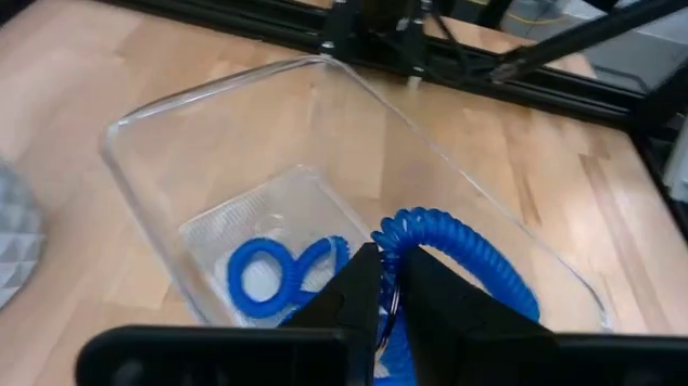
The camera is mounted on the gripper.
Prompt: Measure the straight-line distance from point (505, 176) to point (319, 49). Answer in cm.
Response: Best guess: 24.3 cm.

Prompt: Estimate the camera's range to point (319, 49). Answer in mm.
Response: It's about 393 mm away.

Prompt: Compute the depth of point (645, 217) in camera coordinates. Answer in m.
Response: I'd estimate 0.371 m.

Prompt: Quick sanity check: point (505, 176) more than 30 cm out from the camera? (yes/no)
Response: yes

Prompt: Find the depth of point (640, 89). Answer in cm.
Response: Roughly 46.0 cm from the viewpoint.

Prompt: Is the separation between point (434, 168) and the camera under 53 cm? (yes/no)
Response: yes

